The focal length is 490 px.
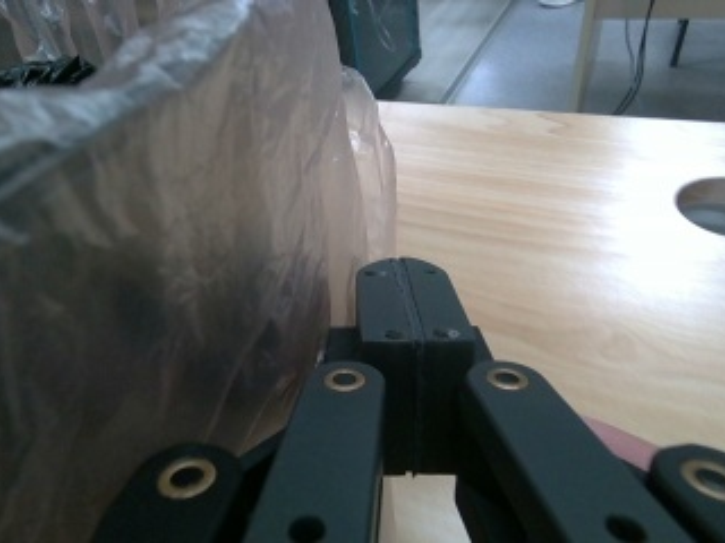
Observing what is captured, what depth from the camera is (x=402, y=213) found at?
0.28 m

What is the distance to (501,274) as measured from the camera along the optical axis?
23.3 cm

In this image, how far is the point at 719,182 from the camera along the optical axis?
0.849 ft

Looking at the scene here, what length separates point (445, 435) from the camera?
3.18 inches

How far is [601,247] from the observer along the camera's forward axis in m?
0.24

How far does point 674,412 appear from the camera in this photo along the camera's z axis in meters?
0.17

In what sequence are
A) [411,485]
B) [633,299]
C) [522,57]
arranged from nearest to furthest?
[411,485]
[633,299]
[522,57]

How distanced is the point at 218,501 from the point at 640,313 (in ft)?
0.67

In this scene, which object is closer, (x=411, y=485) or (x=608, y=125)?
(x=411, y=485)

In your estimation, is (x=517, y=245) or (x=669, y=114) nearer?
(x=517, y=245)

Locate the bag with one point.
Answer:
(105, 281)

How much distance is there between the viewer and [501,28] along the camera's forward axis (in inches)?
82.40

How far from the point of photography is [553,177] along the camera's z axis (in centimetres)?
28.0

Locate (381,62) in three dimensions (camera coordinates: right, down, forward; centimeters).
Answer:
(6.1, -66.8, 156.7)

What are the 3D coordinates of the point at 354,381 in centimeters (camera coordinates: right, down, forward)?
(-0.1, 1.6, 7.3)

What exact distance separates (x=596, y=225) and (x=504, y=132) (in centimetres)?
10.3

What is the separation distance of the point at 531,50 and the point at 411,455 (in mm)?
2114

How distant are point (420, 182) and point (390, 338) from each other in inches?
8.90
